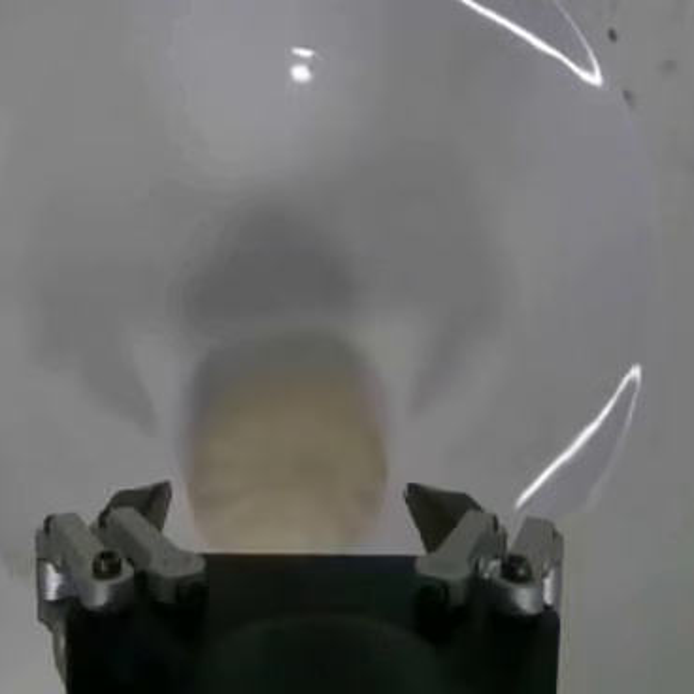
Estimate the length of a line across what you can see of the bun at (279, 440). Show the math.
Physical size ≈ 8.5 cm
Opposite edges: (187, 440), (385, 440)
Apparent size = 385 − 187 = 198 px
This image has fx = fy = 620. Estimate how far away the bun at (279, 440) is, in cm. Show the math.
Depth = focal length × physical size / apparent size = 620 × 8.5 / 198 = 26.6 cm
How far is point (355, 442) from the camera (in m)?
0.27
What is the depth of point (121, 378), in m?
0.26
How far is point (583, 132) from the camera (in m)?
0.25
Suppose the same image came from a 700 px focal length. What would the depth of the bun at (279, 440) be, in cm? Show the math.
Depth = focal length × physical size / apparent size = 700 × 8.5 / 198 = 30.1 cm
